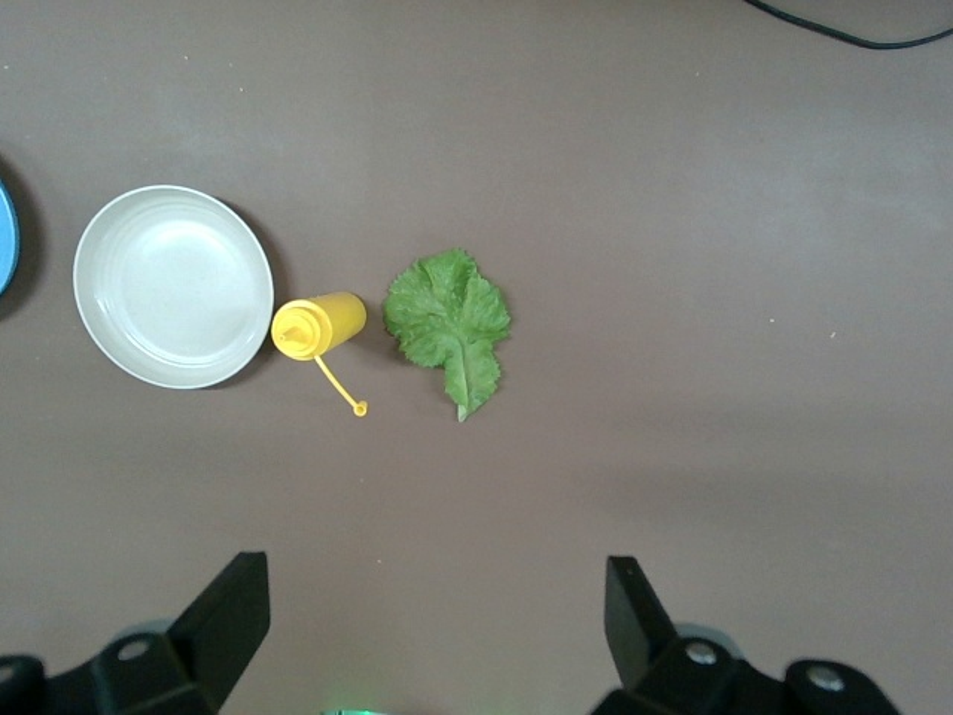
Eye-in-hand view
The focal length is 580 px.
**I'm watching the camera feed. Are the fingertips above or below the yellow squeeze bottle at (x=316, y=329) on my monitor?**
below

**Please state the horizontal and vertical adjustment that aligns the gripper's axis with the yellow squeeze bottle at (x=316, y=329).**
0.111 m to the left; 0.050 m up

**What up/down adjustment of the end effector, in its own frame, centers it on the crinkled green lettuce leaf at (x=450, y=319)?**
0.052 m up

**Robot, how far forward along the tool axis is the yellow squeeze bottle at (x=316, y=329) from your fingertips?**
0.281 m

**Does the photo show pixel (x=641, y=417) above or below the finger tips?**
above

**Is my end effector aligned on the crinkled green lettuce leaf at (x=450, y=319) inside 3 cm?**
no

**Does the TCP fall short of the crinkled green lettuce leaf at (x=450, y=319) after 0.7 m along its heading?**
no

